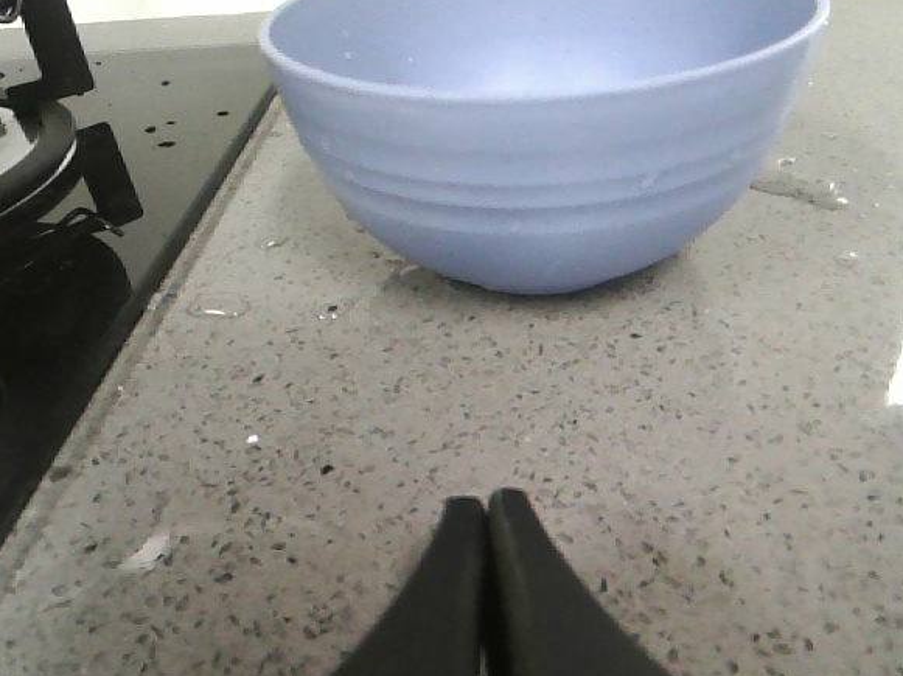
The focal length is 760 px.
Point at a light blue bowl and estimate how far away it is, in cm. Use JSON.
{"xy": [535, 140], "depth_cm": 15.7}
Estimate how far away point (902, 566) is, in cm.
14.6
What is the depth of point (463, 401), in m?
0.191
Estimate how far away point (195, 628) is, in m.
0.144
